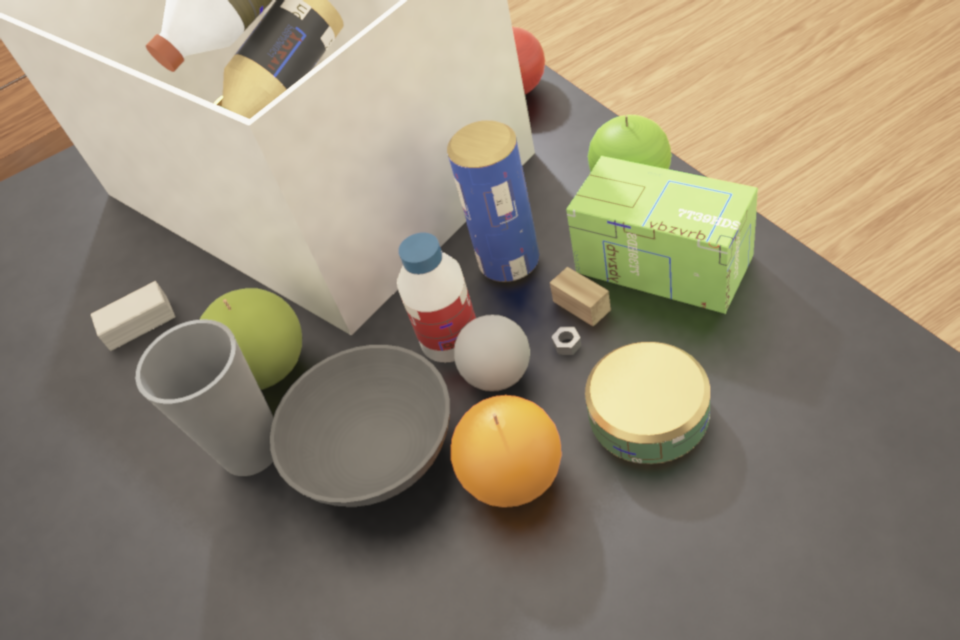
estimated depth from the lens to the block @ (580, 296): 67.0 centimetres.
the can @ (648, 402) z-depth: 58.2 centimetres.
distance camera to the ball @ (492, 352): 61.5 centimetres.
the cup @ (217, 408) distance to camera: 57.6 centimetres.
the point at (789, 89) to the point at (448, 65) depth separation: 150.2 centimetres.
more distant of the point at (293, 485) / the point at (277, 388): The point at (277, 388).
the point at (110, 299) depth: 80.9 centimetres.
